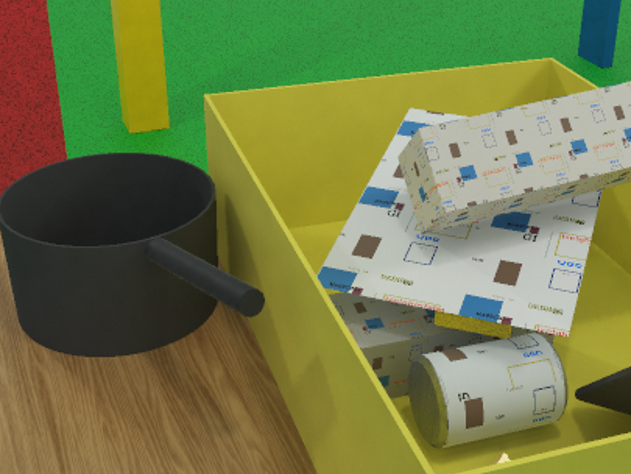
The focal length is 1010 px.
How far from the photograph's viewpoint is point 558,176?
83.0 centimetres

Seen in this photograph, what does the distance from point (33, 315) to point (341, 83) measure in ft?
1.29

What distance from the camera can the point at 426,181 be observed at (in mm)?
833

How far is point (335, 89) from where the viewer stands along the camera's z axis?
107.0cm

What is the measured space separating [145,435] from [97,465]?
1.86 inches

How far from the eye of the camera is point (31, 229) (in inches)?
39.99

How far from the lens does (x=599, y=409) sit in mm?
847

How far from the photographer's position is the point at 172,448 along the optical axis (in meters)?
0.82

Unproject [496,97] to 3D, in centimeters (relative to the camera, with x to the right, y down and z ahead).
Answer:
(20.4, -15.8, 113.3)

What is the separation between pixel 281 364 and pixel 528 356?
0.21 m

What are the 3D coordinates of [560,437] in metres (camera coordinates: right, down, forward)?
(0.199, 0.162, 0.816)

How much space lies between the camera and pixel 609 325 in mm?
958

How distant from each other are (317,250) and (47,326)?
30.1 centimetres

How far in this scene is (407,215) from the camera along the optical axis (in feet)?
2.96

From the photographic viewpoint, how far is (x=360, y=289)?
2.708 ft

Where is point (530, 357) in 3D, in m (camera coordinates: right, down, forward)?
(0.169, 0.095, 0.791)
